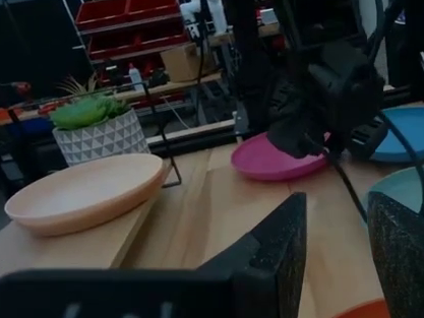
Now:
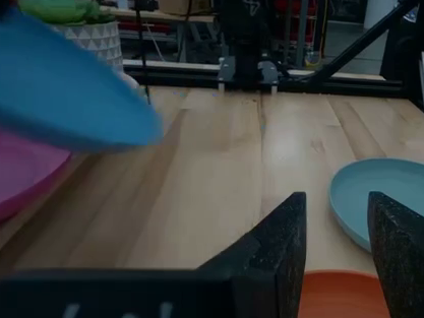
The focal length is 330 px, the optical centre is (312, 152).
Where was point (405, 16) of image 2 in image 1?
[396, 21]
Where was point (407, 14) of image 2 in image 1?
[398, 18]
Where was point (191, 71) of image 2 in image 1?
[209, 133]
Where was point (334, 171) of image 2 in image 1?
[362, 194]
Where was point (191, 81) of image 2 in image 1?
[211, 142]
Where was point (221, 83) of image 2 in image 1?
[238, 136]
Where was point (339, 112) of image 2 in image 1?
hidden
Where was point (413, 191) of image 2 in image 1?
out of view
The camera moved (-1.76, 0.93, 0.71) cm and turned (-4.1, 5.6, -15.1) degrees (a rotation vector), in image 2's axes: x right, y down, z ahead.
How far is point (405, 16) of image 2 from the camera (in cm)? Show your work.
In image 1: (396, 21)
Lens distortion: small
Without the rotation = (396, 21) rotated by (4.1, -5.6, 15.1) degrees = (399, 19)
Parallax in x = 399 - 405 = -6 px, too small to triangulate
Estimated depth: about 68.9 cm
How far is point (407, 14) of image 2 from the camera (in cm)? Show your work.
In image 1: (398, 18)
Lens distortion: small
Without the rotation = (398, 18) rotated by (4.1, -5.6, 15.1) degrees = (401, 17)
Parallax in x = 401 - 407 = -6 px, too small to triangulate
Estimated depth: about 69.7 cm
